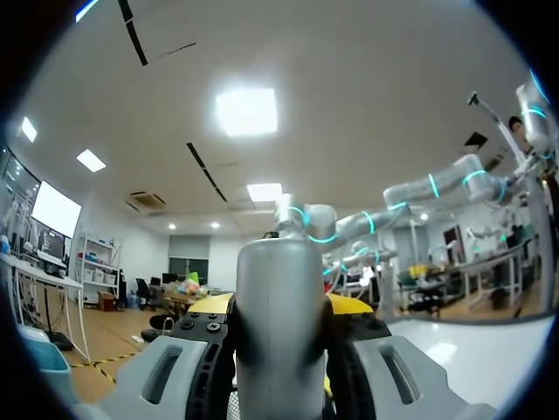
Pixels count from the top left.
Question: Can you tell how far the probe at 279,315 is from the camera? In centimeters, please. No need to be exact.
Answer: About 8 centimeters

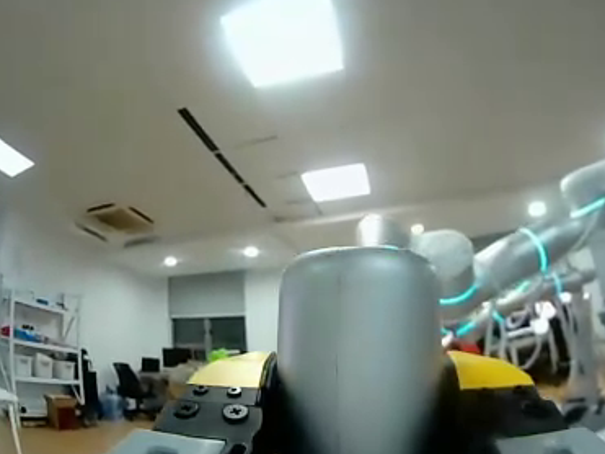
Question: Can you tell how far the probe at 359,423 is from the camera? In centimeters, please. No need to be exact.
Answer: About 7 centimeters

